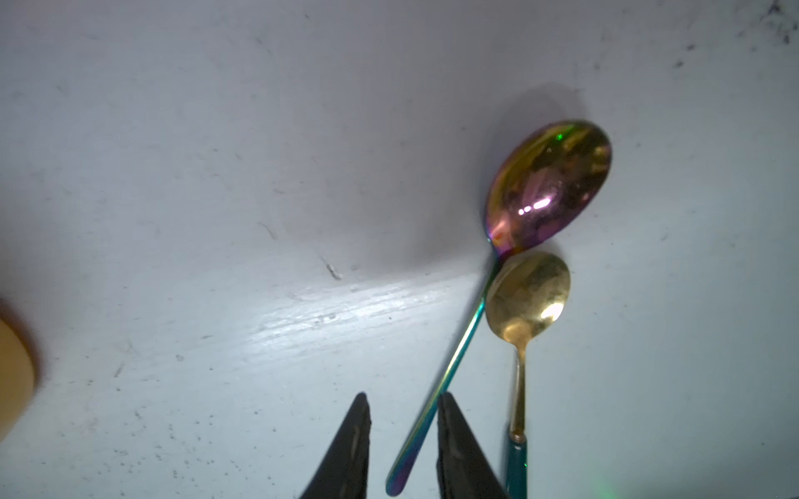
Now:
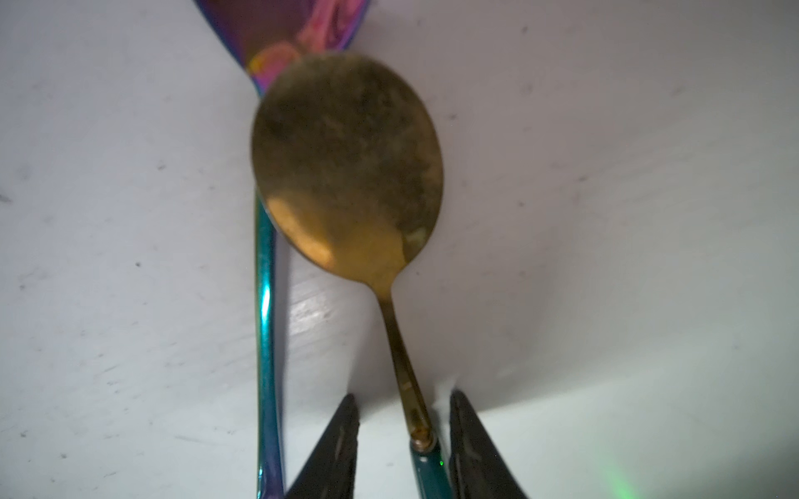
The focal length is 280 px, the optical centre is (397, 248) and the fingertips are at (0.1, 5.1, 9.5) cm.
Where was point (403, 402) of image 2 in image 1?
[514, 415]
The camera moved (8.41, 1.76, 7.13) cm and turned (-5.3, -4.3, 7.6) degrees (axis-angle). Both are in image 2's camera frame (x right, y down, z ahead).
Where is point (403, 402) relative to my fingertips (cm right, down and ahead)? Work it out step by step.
In image 1: (514, 415)
Lens distortion: small
Without the rotation = (514, 415) rotated by (5.3, 4.3, -7.6) degrees = (553, 369)
Shift in x = 553 - 403 = 150 px
Pixels from centre = 553 - 397 = 156 px
Depth = (focal length · move right - pixels from centre · move ahead) / shift = (280 · 8.41 - 156 · 7.13) / 150 = (2354.8 - 1112.28) / 150 = 1242.52 / 150 = 8.3 cm
Right of the camera ≈ 0.2 cm
Down from the camera ≈ 4.3 cm
Offset = (right, down, depth) - fingertips = (0.2, 4.3, 8.3) - (0.1, 5.1, 9.5) = (0.1, -0.8, -1.2) cm
Would the fingertips close on that exact spot? maybe
